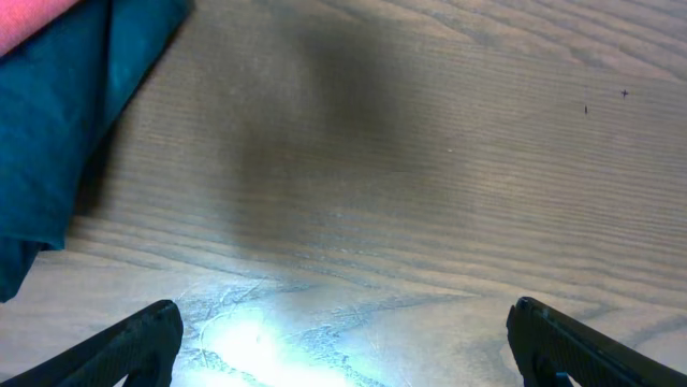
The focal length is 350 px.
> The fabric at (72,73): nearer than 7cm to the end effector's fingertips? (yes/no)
no
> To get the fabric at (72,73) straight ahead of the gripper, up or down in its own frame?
up
